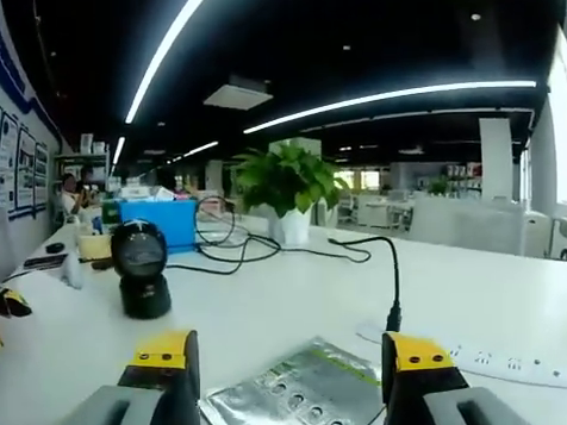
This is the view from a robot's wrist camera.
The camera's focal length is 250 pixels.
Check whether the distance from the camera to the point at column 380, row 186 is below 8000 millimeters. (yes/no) Yes.
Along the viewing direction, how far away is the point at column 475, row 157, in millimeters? About 3991 millimeters from the camera.
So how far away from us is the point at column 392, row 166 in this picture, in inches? Roughly 188.4 inches from the viewpoint.
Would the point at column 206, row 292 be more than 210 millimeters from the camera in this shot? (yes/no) Yes.
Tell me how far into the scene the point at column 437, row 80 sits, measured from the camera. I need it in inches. 111.1 inches.
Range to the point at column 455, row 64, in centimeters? Somewhere near 234.1 centimeters.
